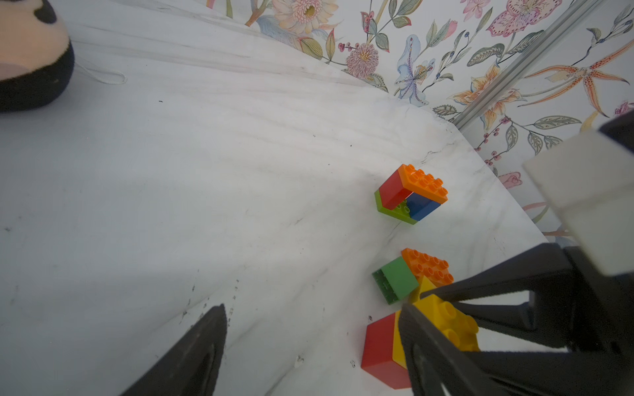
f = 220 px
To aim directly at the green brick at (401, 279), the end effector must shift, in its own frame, down.
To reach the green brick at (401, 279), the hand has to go right.
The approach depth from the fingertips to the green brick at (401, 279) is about 3.8 inches.
